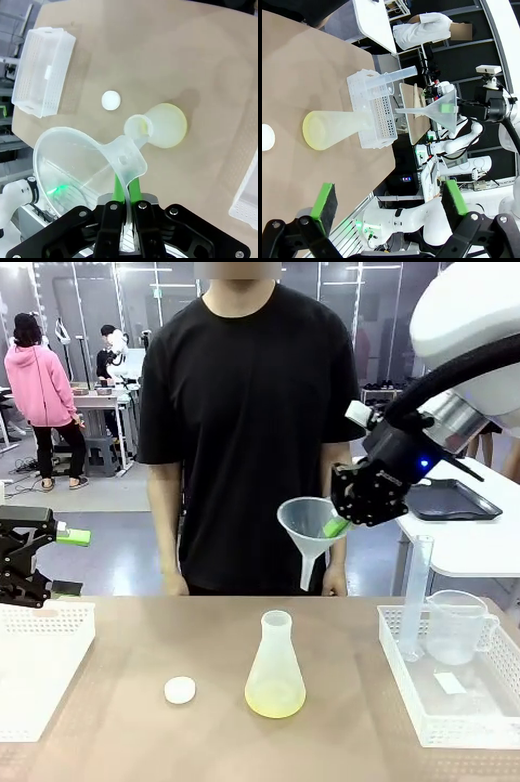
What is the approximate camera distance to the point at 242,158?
383 mm

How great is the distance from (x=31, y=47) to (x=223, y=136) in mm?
709

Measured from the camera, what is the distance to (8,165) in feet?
7.744

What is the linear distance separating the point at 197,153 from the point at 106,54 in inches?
14.30

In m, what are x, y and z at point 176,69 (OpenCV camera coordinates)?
(0.113, -0.142, 0.445)

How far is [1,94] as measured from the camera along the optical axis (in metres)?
1.496

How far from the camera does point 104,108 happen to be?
0.544 m

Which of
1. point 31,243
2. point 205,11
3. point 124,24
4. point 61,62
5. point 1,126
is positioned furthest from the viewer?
point 1,126

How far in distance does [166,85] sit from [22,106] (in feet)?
1.626

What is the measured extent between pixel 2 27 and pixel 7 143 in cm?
219.3

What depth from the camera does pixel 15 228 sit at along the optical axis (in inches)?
81.03

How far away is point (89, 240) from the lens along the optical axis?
102 mm

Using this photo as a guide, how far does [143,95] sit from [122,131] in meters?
0.108

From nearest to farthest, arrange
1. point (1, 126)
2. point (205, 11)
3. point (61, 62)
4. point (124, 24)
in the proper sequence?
point (205, 11), point (124, 24), point (61, 62), point (1, 126)

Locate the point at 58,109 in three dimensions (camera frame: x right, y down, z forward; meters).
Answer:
(-0.239, -0.067, 0.629)

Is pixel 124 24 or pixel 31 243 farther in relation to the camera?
pixel 124 24

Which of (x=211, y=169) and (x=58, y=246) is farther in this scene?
(x=211, y=169)

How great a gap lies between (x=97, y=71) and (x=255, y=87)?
42.2 cm

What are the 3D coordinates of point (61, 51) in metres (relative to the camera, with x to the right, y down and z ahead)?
(-0.207, -0.239, 0.545)

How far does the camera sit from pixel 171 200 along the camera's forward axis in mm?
463

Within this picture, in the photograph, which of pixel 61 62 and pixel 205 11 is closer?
pixel 205 11

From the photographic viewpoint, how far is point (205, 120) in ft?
1.381

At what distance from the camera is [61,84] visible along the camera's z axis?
60.7cm
